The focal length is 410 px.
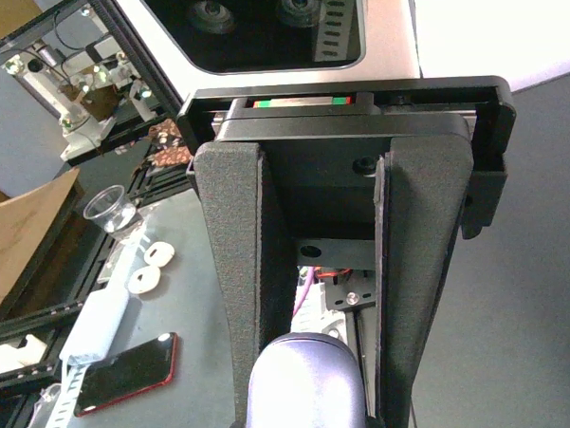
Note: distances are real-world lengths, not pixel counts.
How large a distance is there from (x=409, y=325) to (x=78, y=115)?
4.569ft

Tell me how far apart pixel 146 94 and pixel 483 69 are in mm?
938

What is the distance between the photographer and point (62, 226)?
2523 mm

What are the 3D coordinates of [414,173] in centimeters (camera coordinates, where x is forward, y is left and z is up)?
(9.5, -3.0, 1.0)

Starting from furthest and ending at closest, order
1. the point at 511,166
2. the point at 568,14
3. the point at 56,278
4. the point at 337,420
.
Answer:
the point at 56,278
the point at 568,14
the point at 511,166
the point at 337,420

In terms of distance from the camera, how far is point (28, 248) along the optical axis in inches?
91.65

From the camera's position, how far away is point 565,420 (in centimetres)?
32.8

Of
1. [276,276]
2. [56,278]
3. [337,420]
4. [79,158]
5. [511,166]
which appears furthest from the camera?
[56,278]

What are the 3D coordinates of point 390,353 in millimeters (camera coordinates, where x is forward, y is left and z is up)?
(100, -26, -34)

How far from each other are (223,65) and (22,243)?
2.784m

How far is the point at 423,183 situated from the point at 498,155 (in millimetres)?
37

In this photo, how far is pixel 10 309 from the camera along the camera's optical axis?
6.792ft

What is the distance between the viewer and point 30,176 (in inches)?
128.12

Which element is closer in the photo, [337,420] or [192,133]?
[337,420]

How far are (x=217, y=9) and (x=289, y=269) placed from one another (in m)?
0.079

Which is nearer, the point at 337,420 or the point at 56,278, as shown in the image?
the point at 337,420

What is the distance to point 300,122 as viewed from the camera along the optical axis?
0.109 metres

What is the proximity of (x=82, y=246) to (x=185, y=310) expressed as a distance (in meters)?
2.243

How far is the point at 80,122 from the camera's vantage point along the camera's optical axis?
4.194 ft

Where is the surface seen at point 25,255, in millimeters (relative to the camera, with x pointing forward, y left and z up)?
(2281, 1427, -230)

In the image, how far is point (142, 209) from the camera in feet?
2.992

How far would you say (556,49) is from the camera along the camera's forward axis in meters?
0.672

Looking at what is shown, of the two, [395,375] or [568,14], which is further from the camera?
[568,14]
